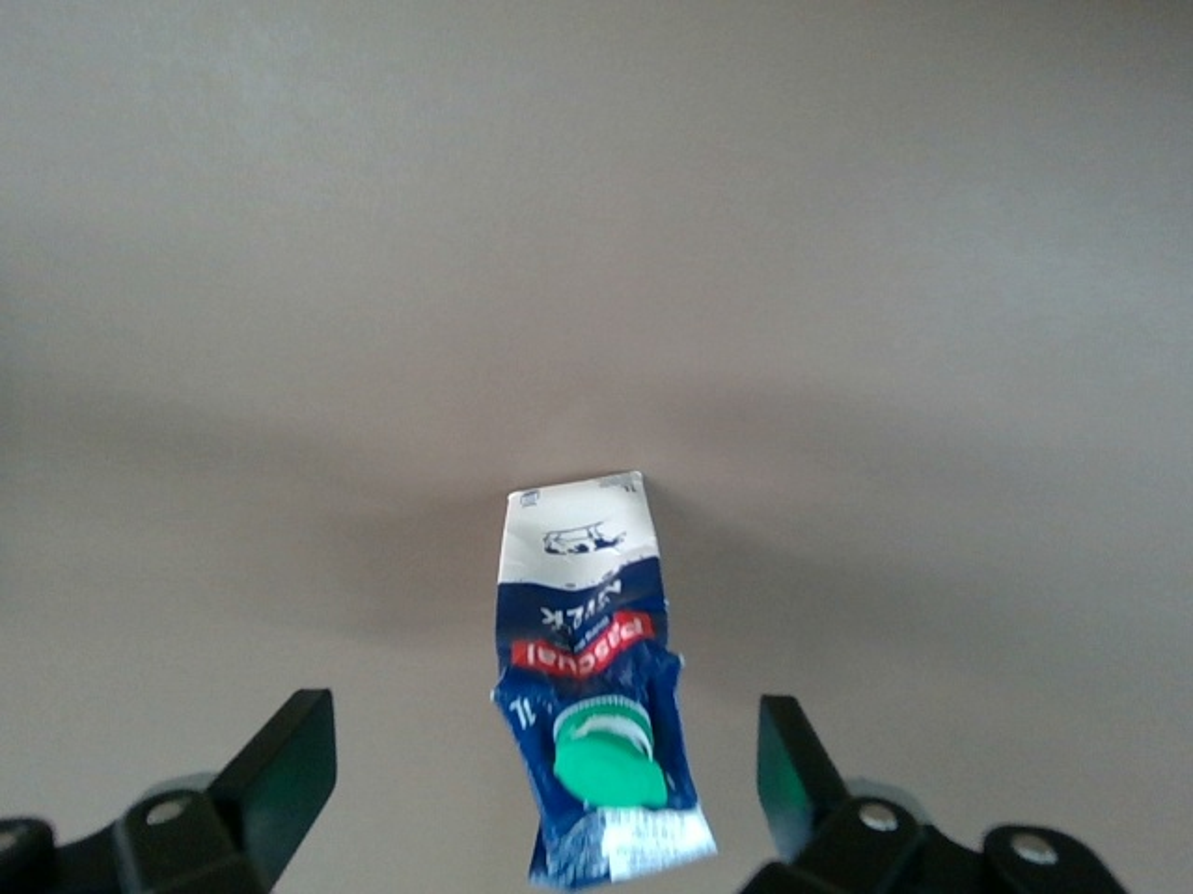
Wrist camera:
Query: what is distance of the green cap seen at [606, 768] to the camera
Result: 21cm.
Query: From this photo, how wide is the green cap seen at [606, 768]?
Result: 3cm.
